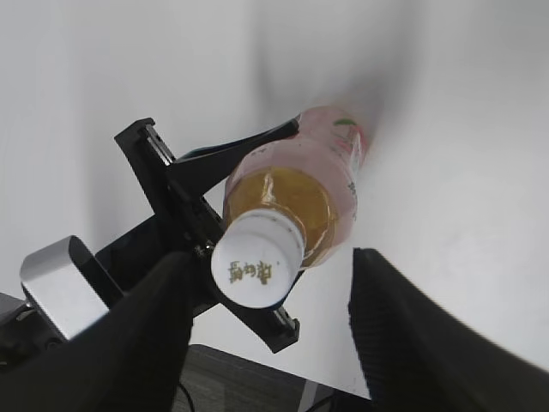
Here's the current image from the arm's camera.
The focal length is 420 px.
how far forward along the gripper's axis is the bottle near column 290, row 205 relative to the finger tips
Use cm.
Still 5.1 centimeters.
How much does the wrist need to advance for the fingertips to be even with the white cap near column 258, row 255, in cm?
Close to 2.2 centimeters.
